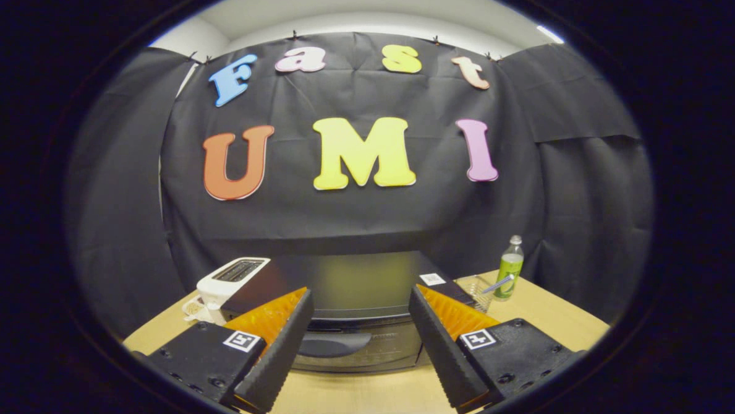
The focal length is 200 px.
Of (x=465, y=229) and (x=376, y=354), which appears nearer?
(x=376, y=354)

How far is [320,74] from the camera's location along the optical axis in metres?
0.683

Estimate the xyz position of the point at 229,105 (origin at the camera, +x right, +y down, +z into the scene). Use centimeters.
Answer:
(-58.8, -51.6, 61.2)

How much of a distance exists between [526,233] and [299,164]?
3.300 ft

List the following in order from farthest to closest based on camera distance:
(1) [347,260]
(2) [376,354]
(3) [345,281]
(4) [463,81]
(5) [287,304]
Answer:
(4) [463,81] > (1) [347,260] > (3) [345,281] > (2) [376,354] > (5) [287,304]

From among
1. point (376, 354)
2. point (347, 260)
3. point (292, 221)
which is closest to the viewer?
point (376, 354)

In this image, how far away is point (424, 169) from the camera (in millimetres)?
679

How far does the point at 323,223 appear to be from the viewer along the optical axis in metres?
0.609

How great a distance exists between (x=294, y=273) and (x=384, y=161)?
0.508m

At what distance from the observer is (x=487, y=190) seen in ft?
2.278

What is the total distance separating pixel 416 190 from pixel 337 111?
44.5 cm

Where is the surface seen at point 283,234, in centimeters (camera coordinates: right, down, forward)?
(-26.1, 9.7, 58.7)

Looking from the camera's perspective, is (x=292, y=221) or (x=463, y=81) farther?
(x=463, y=81)

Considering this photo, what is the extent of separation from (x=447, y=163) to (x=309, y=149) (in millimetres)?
487

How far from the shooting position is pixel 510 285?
1.144ft

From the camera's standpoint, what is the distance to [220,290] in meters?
0.247

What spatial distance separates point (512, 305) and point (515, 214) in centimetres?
52.9

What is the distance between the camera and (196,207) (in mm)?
550

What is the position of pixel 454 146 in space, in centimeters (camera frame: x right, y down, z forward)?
(33.3, -26.8, 69.5)

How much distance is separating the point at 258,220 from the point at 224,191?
18.7 cm

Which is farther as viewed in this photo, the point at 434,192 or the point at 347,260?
the point at 434,192

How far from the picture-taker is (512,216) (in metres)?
0.709

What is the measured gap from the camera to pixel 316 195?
2.035 feet
